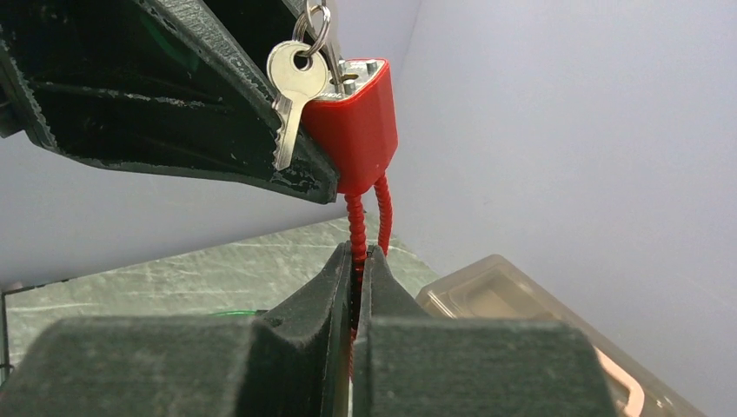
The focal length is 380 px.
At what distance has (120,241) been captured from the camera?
2.118 feet

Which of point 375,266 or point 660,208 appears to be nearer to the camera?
point 375,266

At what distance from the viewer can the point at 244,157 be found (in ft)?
0.36

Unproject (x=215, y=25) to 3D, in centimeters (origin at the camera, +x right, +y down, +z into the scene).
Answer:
(-4.0, -4.5, 9.3)

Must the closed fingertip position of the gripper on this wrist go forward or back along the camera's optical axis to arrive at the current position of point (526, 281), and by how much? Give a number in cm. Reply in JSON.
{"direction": "forward", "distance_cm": 40.1}

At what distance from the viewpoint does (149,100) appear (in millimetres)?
106

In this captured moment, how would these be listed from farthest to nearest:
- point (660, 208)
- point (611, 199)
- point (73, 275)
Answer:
point (73, 275)
point (611, 199)
point (660, 208)

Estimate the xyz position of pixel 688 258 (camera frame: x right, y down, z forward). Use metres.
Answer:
(0.429, 0.071, 0.511)

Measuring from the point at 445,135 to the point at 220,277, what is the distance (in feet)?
1.70

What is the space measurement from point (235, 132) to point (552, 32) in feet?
2.11

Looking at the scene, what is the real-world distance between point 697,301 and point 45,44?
0.69m

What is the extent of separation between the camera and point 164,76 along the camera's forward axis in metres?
0.10

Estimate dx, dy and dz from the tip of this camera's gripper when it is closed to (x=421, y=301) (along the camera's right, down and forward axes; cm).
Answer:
(6.6, 10.6, 34.7)

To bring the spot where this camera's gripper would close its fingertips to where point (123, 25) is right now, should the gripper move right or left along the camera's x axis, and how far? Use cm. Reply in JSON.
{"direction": "left", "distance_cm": 5.8}

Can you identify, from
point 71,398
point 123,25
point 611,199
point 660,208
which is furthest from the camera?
point 611,199

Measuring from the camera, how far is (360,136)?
0.11 meters

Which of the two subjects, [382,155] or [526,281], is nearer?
[382,155]

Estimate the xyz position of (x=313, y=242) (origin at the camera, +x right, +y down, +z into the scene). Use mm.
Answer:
(-137, 79, 832)

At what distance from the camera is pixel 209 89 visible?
99 millimetres

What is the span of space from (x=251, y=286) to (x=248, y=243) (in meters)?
0.12

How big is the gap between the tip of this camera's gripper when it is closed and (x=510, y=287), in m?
0.44

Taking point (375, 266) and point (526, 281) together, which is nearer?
point (375, 266)

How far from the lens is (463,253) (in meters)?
0.80

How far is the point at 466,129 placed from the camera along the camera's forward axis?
74.6 centimetres

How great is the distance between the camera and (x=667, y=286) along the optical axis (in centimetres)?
53.4

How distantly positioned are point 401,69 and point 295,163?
79.2 cm

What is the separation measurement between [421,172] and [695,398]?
1.937 feet
